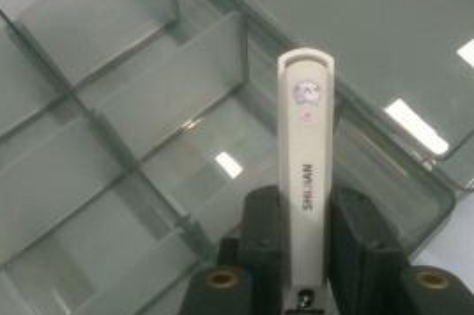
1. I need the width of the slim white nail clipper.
1.2 cm
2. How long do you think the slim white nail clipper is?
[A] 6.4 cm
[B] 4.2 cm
A
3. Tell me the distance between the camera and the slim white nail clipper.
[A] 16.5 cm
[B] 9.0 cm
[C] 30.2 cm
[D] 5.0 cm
B
